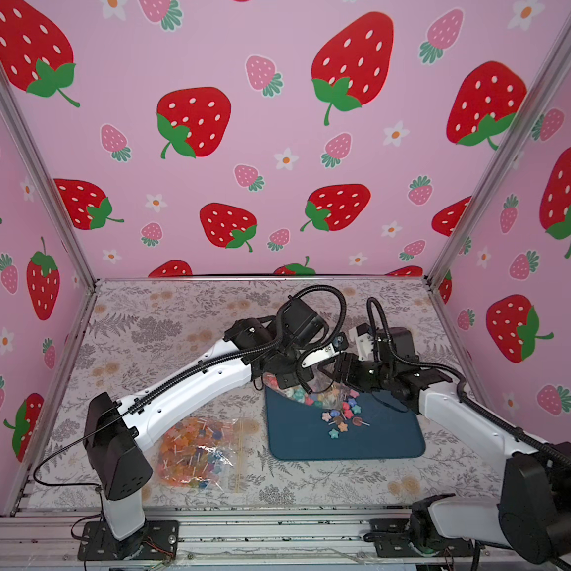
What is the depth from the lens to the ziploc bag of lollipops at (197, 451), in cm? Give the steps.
Edges: (191, 485), (203, 417)
Real size ≈ 15.4 cm
Apparent size = √((203 − 191)² + (485 − 417)²) = 69 px
Focal length ≈ 360 px
Distance from the camera = focal length × real size ÷ apparent size = 360 × 15.4 ÷ 69 = 80.3 cm
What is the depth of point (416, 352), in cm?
106.1
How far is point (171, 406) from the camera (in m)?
0.464
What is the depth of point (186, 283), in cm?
124.8
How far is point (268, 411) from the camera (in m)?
0.935
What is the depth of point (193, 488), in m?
0.825
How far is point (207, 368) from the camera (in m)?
0.494
